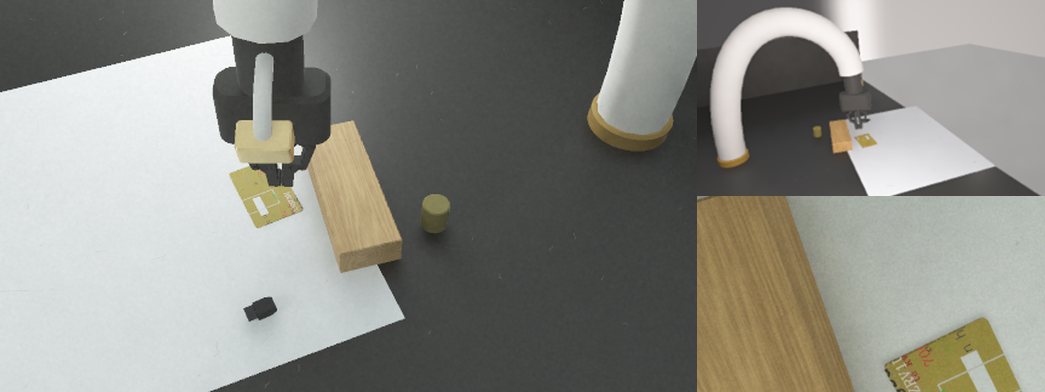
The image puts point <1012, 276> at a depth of 15.7 centimeters.
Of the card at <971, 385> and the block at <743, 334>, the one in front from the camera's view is the block.
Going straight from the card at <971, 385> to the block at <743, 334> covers 10.3 centimeters.
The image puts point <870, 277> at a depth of 16.4 centimeters.
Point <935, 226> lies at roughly 15.7 centimeters from the camera.
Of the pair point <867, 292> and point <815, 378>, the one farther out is point <867, 292>.
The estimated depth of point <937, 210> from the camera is 15.5 centimeters.
